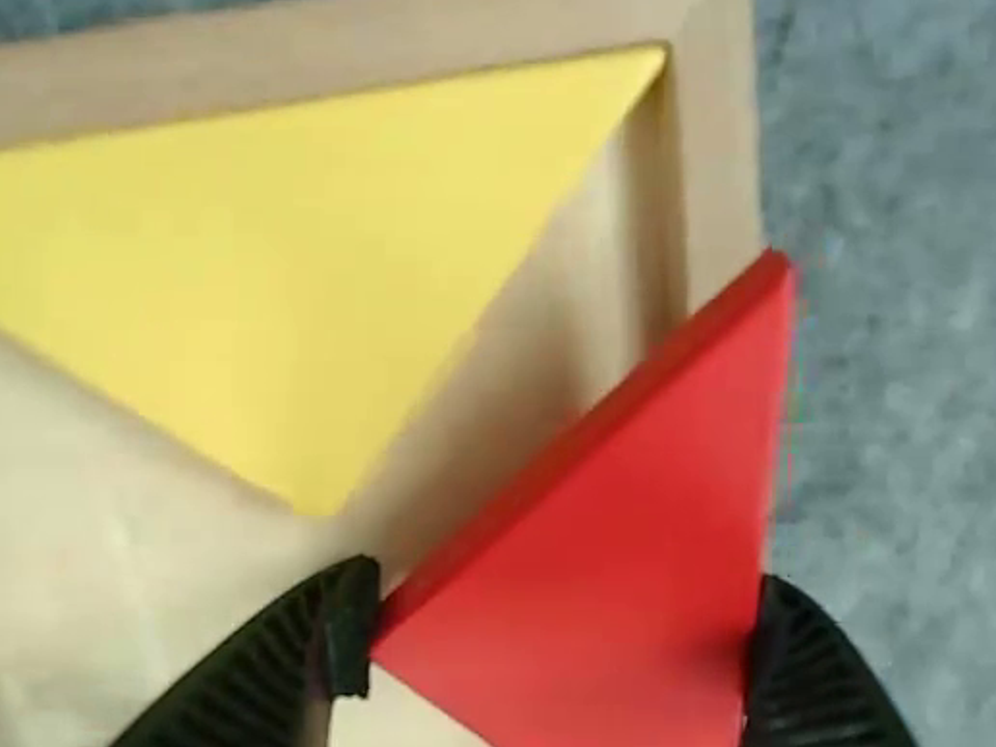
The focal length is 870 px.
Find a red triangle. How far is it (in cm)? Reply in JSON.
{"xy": [578, 626], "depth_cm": 9.3}
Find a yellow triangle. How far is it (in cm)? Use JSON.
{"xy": [265, 278], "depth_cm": 10.0}
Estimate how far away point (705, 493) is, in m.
0.083
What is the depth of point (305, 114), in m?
0.095
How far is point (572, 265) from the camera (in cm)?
10.9
